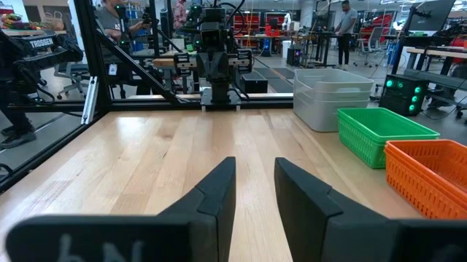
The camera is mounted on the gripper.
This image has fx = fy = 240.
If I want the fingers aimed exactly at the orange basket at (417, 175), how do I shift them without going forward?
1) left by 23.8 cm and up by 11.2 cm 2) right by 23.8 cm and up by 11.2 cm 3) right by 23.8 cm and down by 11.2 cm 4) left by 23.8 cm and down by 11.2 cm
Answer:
3
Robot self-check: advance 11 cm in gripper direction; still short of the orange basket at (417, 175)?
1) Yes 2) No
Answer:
1
